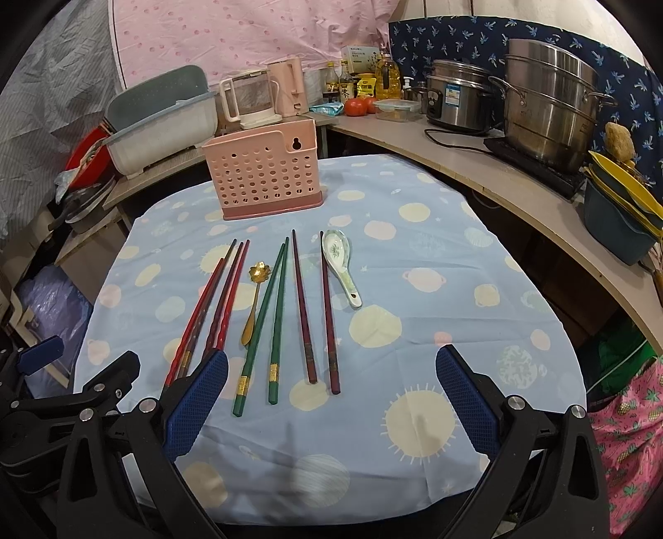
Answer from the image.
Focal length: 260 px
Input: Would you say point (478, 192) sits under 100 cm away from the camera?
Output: yes
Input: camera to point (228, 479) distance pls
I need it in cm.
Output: about 15.5 cm
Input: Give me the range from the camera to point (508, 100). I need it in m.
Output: about 0.422 m
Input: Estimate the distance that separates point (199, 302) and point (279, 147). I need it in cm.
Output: about 25.7 cm
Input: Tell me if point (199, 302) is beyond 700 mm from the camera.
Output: no
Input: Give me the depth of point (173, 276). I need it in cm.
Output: about 34.2 cm
